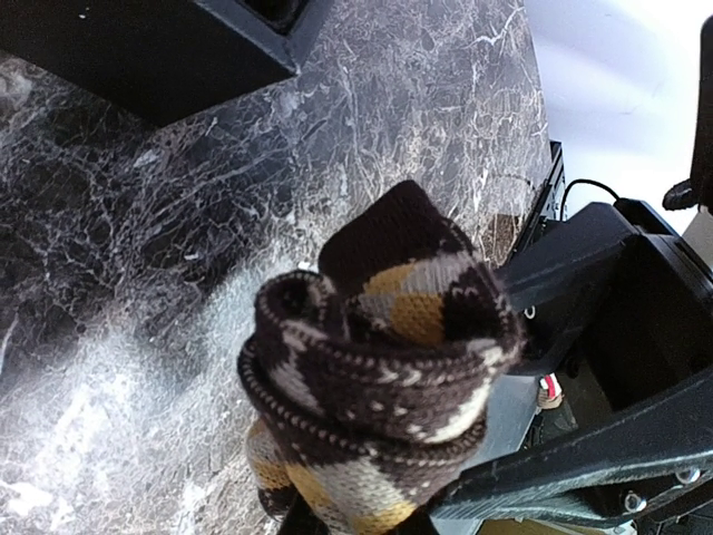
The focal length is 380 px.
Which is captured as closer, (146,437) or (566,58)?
(146,437)

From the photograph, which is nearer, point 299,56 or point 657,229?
point 299,56

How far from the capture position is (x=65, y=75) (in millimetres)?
85

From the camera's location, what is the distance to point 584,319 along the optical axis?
0.344 feet

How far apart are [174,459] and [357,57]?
0.214m

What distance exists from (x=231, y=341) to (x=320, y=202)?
7.7 cm

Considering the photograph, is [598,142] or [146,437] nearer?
[146,437]

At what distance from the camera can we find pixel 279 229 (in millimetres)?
165

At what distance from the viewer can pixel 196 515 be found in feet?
0.493

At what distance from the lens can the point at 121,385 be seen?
12.0 centimetres

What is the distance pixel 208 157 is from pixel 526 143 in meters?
0.390

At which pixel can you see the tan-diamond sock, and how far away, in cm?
[379, 368], 4.8 cm

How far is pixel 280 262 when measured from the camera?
16.9 centimetres

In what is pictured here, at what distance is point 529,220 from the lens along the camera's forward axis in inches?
17.42

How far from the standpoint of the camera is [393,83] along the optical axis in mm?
207

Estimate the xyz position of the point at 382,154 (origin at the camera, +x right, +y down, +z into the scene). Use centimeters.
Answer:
(2.0, -6.5, 21.0)

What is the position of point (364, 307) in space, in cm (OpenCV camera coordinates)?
(0.3, 0.7, 6.6)

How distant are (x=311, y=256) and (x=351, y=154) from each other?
57 millimetres
